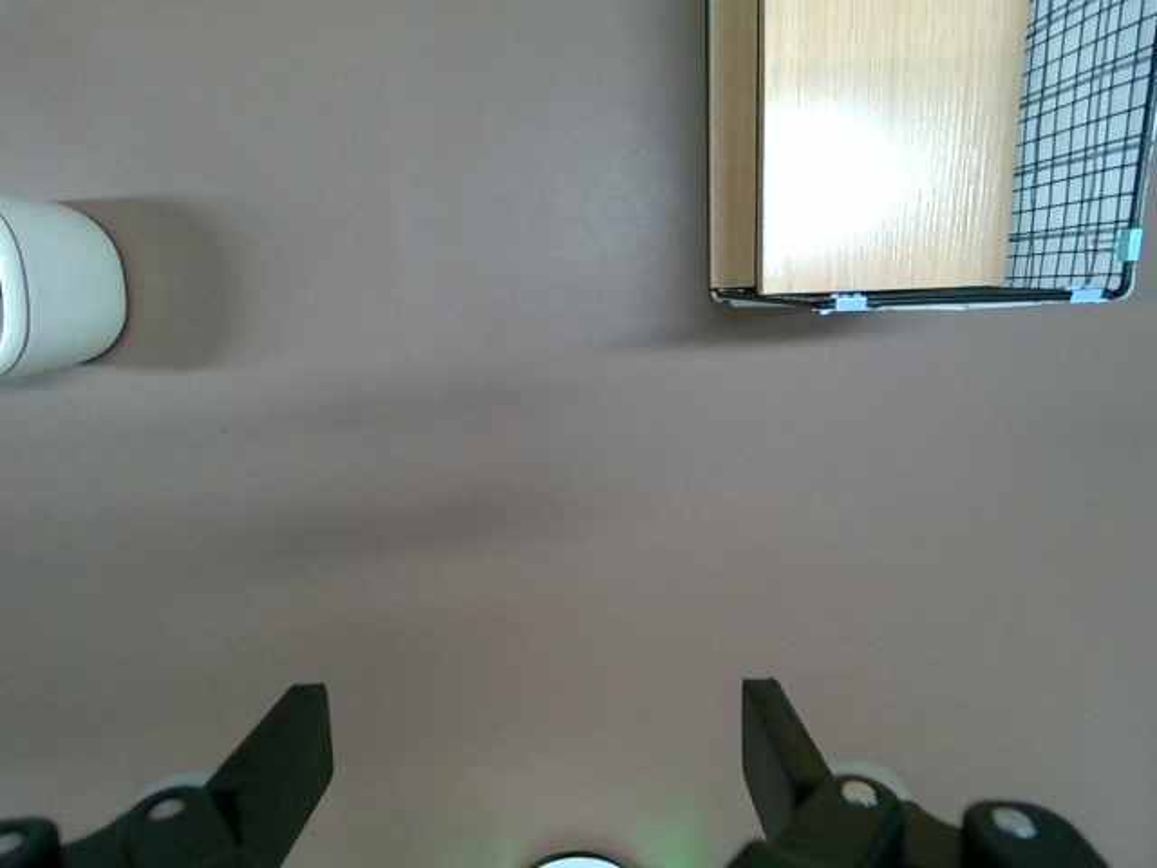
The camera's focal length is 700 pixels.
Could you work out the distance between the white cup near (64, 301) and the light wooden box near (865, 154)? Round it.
0.55 m

